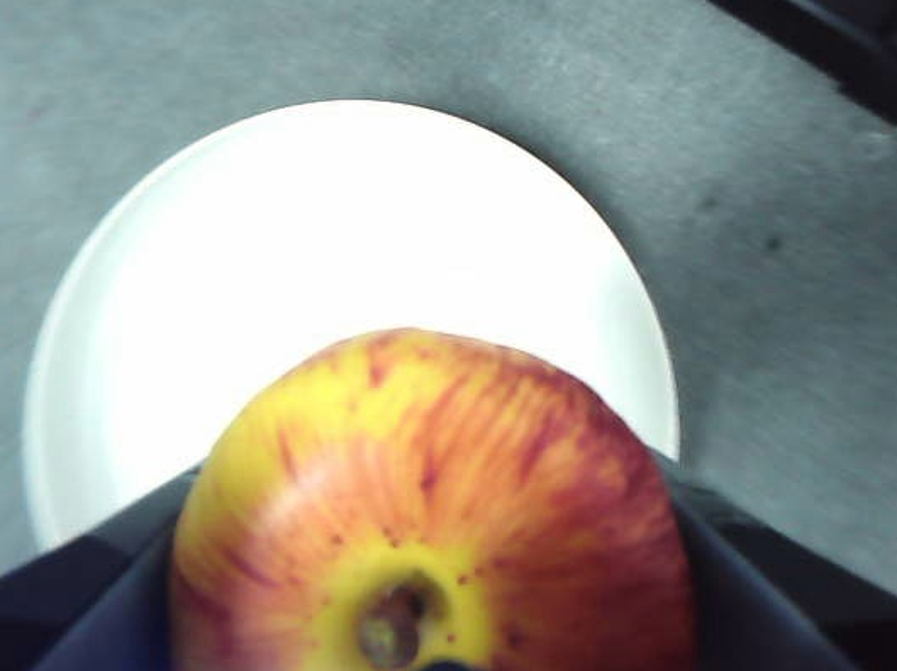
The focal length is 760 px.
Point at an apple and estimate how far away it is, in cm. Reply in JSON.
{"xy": [426, 499], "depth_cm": 8.1}
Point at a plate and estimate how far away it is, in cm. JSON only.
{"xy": [312, 226], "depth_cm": 26.1}
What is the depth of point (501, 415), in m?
0.09
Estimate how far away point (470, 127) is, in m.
0.24
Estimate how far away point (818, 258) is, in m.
0.25
